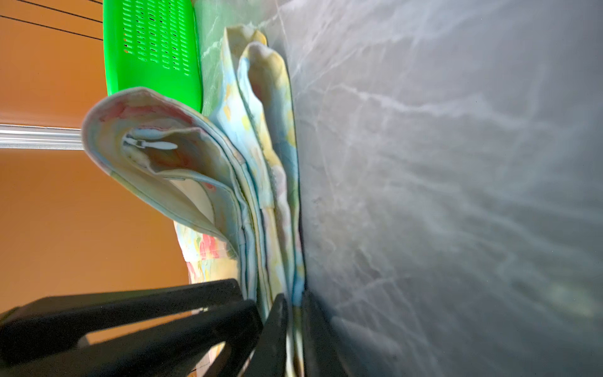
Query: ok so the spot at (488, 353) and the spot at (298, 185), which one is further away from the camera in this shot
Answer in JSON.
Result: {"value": "spot at (298, 185)"}
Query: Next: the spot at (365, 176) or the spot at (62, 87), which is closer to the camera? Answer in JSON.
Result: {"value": "spot at (365, 176)"}
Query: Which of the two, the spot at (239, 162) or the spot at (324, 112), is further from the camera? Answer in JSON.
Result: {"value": "spot at (239, 162)"}
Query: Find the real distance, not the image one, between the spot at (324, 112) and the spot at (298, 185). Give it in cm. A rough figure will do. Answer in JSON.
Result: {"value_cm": 3}
